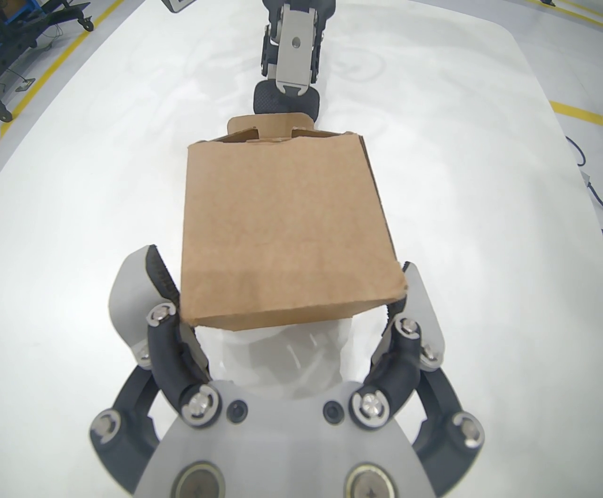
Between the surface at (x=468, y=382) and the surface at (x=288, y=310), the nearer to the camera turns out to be the surface at (x=288, y=310).
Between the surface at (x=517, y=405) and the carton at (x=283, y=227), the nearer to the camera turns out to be the carton at (x=283, y=227).
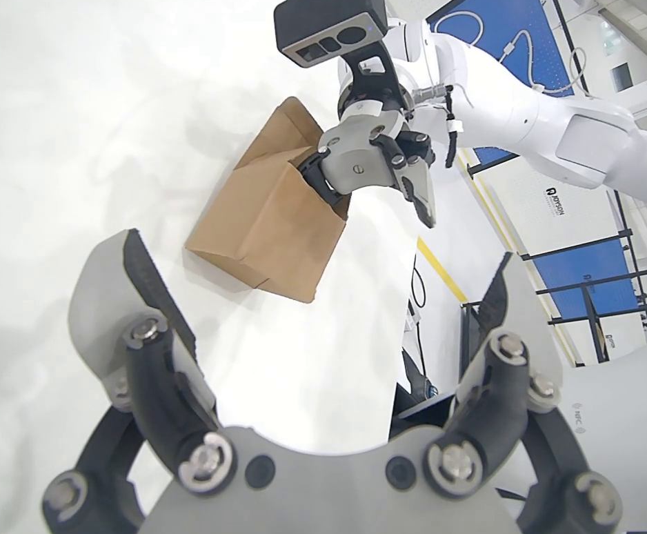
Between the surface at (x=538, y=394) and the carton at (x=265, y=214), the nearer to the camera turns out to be the surface at (x=538, y=394).
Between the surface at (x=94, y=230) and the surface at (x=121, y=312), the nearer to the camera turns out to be the surface at (x=121, y=312).
